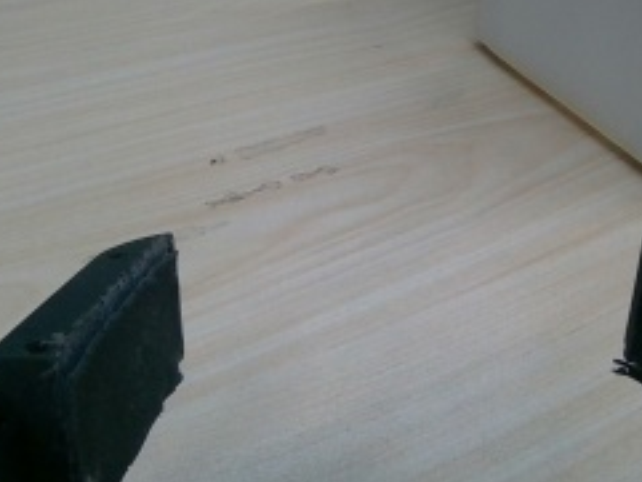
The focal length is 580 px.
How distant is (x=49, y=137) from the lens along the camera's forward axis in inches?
10.21

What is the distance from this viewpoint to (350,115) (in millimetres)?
264

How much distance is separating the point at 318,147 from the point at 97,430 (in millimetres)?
189

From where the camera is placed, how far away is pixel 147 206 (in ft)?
0.747

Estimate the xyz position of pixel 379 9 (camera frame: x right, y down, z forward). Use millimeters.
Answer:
(35, -136, 335)

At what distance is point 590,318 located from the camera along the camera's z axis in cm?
18.5

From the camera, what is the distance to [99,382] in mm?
73

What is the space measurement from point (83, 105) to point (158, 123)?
4.1 centimetres

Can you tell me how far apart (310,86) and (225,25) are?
80 millimetres

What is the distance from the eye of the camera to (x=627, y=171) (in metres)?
0.233

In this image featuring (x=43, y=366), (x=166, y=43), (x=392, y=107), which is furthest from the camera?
(x=166, y=43)

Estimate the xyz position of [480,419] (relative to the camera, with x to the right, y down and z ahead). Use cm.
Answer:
(4.6, 5.1, 16.3)

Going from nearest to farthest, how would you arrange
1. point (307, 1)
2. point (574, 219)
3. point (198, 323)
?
point (198, 323) → point (574, 219) → point (307, 1)

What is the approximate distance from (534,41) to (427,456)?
0.196m

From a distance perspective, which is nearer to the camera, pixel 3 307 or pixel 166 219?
pixel 3 307

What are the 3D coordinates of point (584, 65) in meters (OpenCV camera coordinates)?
(0.113, -0.075, 0.239)

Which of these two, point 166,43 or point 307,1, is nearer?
point 166,43

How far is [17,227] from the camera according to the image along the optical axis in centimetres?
22.1

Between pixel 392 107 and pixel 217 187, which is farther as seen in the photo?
pixel 392 107

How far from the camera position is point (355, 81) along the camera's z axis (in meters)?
0.283

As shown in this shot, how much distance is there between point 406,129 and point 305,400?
0.449 ft

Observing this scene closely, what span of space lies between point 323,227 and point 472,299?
0.200ft

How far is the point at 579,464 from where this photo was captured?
0.502 ft
